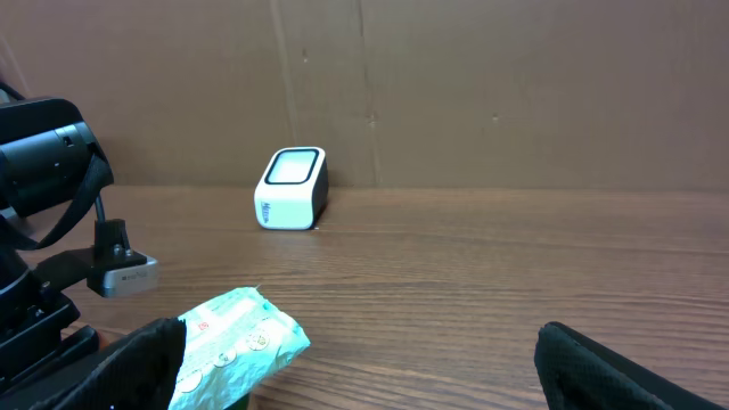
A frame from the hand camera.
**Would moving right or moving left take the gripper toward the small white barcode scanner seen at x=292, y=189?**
left

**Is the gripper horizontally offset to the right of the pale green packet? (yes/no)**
Yes.

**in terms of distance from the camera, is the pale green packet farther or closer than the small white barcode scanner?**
closer

